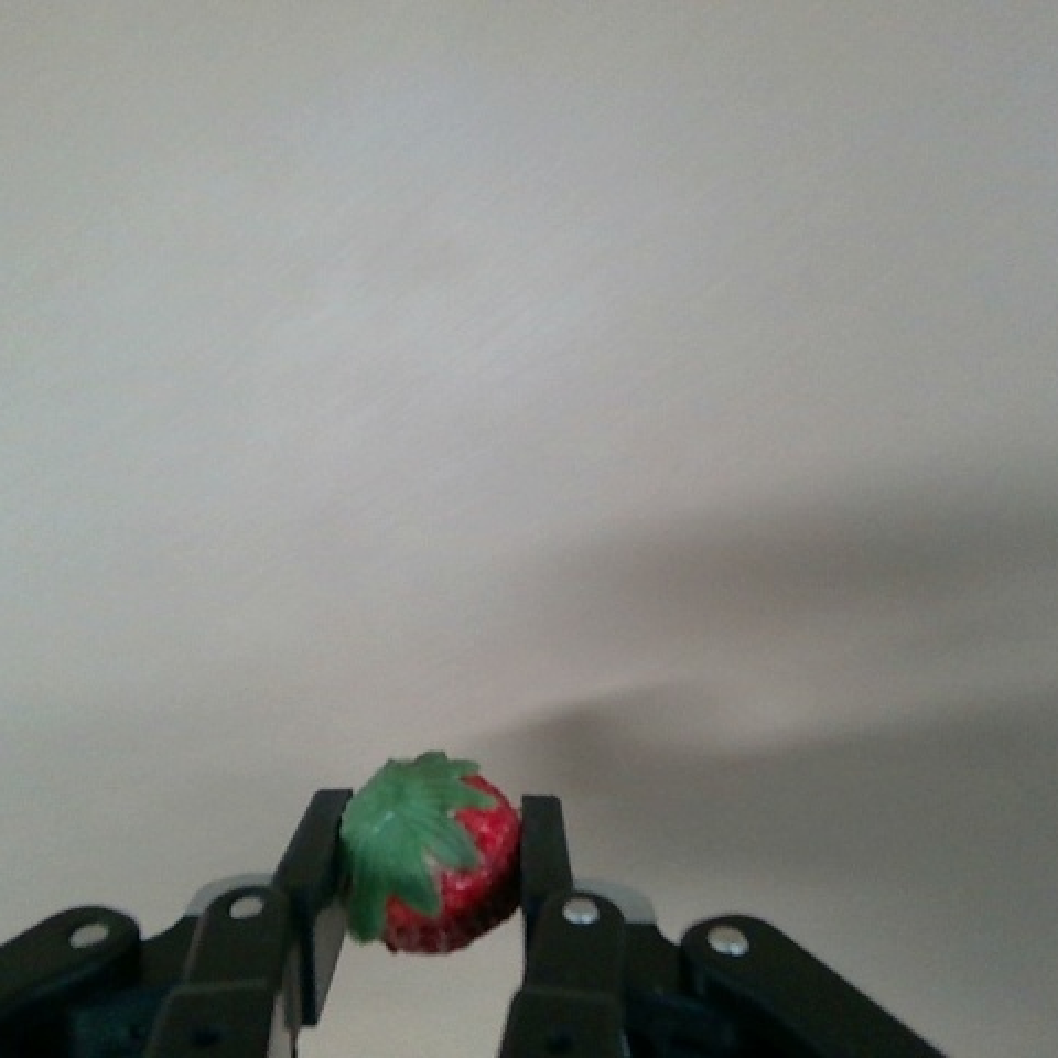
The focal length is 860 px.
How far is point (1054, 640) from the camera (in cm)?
19.4
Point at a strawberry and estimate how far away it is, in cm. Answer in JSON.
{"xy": [430, 836], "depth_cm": 13.0}
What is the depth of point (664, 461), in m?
0.206
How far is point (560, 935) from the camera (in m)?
0.111
